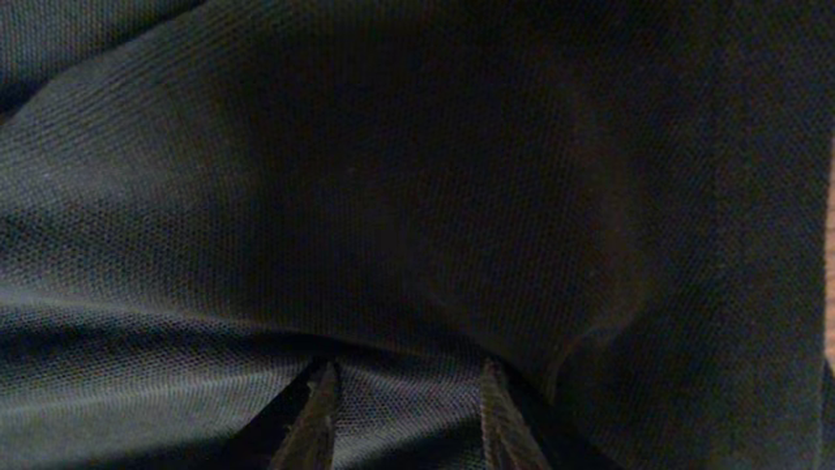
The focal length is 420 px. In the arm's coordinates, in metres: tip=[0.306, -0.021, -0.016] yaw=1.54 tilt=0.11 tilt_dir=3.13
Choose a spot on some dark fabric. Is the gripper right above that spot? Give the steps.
Dark fabric: at (412, 187)
Where the gripper would land: (412, 375)
Error right in the image ~ 0.000 m
Error up in the image ~ 0.043 m
Image right, in the arm's axes = (cos(yaw), sin(yaw)) = (cos(1.54), sin(1.54)) = (0.031, 1.000)
Image up, in the arm's axes = (-sin(yaw), cos(yaw)) = (-1.000, 0.031)
Move = error right * image right + error up * image up = 0.000 * (0.031, 1.000) + 0.043 * (-1.000, 0.031) = (-0.043, 0.001) m
New position = tip + move = (0.306, -0.021) + (-0.043, 0.001) = (0.263, -0.020) m
Length of the move = sqrt((-0.043)**2 + 0.001**2) = 0.043 m
Lined up (within 0.02 m)? 0.043 >= 0.02, so no
